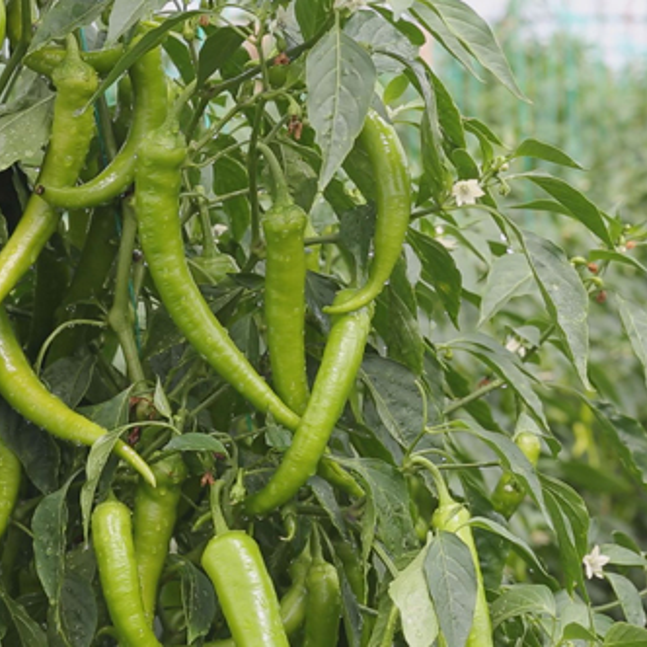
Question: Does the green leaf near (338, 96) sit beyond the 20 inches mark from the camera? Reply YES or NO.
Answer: YES.

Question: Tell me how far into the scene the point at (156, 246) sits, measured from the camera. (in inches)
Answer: 37.1

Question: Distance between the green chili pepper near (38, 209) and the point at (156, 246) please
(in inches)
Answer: 3.1

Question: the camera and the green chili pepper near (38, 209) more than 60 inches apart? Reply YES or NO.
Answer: NO.

